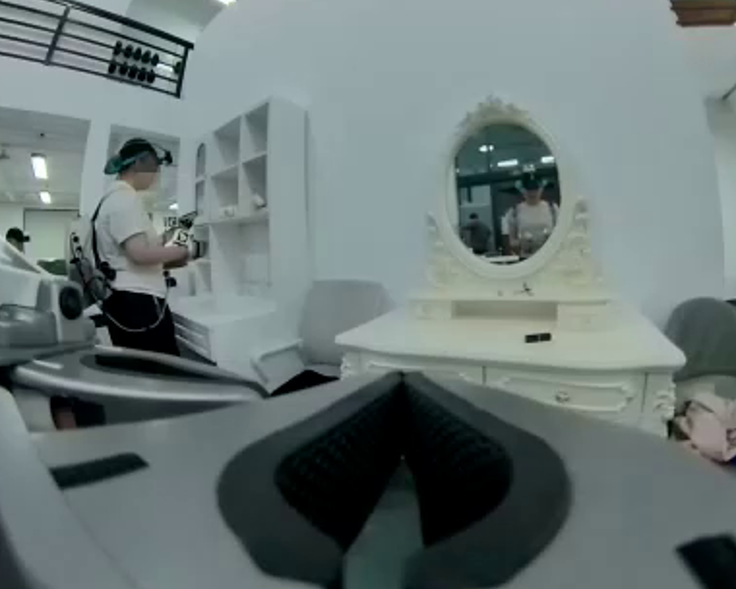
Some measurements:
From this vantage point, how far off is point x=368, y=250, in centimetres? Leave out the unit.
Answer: 142.2
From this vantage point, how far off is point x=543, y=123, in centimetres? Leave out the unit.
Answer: 84.5
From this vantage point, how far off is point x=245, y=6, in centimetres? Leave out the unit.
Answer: 184.5
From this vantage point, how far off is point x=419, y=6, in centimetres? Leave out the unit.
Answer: 100.1
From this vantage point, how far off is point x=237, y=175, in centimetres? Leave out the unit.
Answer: 166.2
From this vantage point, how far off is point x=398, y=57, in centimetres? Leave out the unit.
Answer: 112.9
